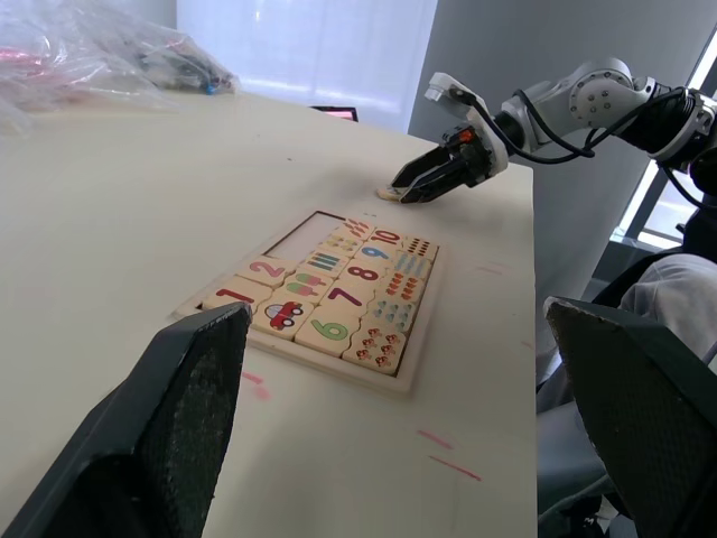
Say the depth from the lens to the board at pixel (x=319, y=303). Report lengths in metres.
0.260
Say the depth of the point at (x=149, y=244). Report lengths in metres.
0.285
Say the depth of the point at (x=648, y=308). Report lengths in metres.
0.753
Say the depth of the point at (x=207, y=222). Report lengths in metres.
0.333
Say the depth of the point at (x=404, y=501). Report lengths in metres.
0.163
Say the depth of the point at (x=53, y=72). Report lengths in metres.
0.494
